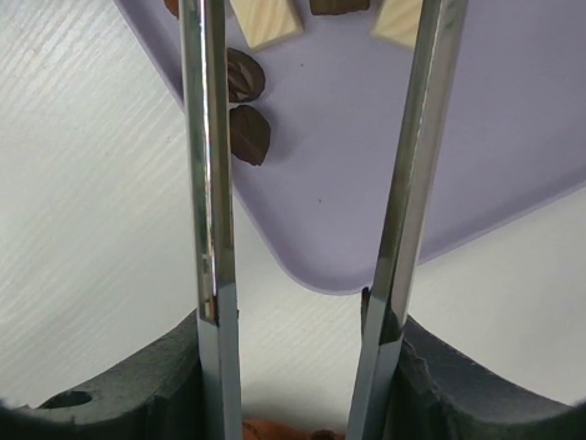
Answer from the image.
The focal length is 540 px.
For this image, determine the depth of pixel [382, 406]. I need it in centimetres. ~9.2 centimeters.
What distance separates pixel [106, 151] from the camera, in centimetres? ~27.9 centimeters.
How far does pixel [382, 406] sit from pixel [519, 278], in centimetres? ~21.4 centimeters.
